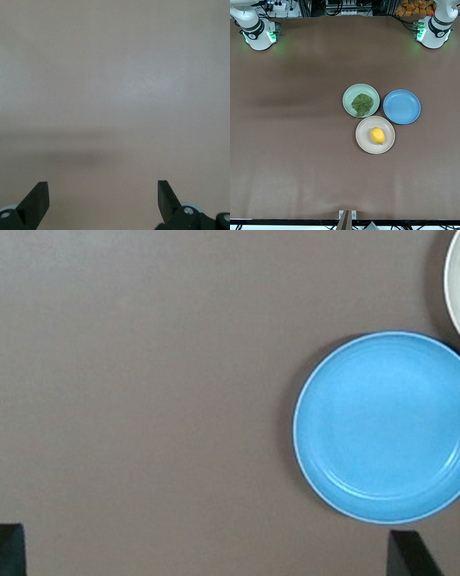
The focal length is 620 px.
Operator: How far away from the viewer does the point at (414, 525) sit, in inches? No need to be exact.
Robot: 26 inches.
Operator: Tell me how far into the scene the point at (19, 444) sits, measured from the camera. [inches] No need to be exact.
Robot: 26 inches.
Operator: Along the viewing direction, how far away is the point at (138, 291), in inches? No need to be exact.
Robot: 24 inches.
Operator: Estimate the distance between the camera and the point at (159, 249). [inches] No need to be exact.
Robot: 24 inches.
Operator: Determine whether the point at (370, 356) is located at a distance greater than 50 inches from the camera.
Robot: No.
